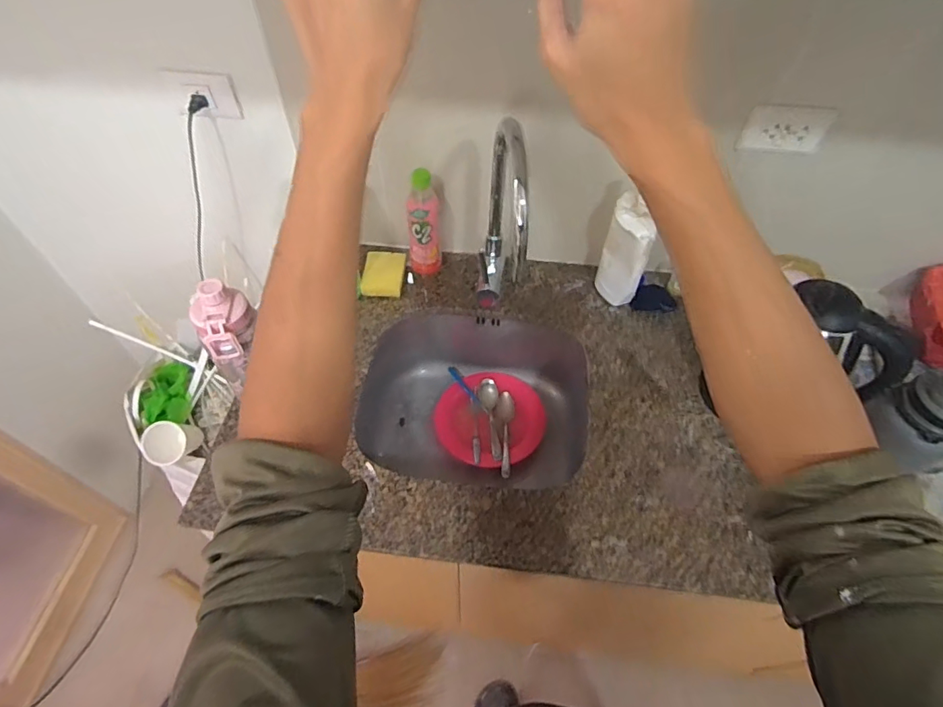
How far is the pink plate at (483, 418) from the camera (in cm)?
104.2
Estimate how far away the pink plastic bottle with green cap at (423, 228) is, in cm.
93.4
